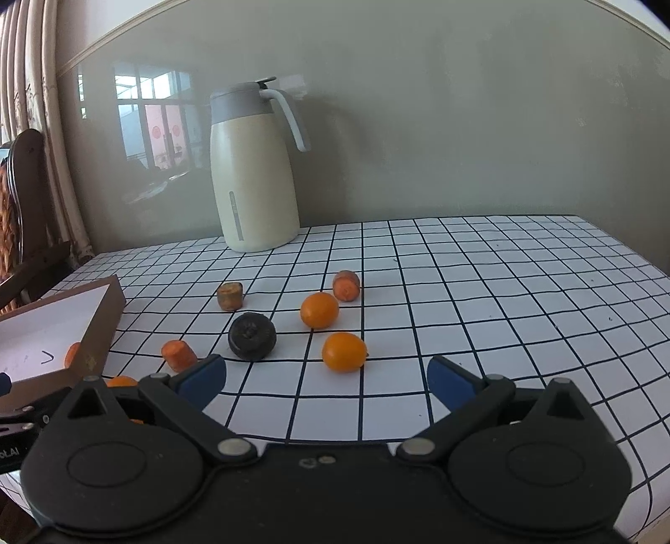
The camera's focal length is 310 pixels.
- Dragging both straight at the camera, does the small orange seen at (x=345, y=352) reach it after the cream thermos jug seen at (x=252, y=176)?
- No
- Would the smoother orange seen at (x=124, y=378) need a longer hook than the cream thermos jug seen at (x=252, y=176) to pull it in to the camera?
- No
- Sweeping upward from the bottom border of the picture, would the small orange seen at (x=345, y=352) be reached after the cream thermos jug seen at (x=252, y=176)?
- No
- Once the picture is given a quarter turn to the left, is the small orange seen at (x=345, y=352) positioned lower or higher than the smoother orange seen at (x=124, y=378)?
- Higher
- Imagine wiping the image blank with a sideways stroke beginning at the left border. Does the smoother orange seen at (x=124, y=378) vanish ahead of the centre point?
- Yes
